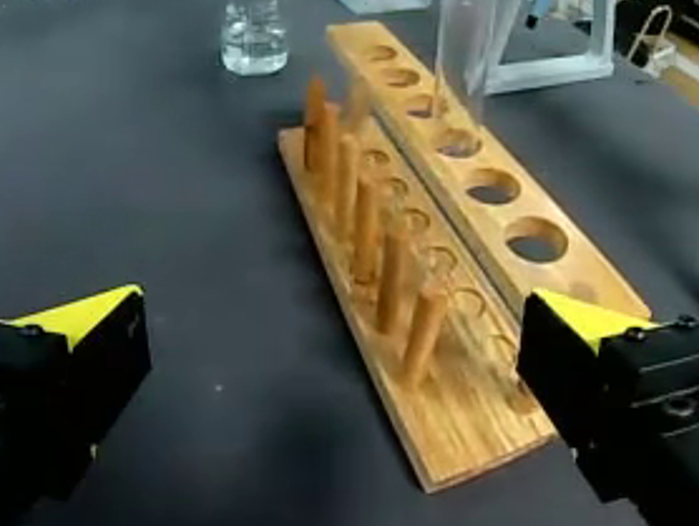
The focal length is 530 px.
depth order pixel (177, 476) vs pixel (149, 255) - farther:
Pixel (149, 255)
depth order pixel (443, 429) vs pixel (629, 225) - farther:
Pixel (629, 225)
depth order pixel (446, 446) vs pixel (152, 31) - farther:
Pixel (152, 31)
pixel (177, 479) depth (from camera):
191 millimeters
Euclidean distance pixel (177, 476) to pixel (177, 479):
1 millimeter
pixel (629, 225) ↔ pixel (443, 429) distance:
192 millimeters
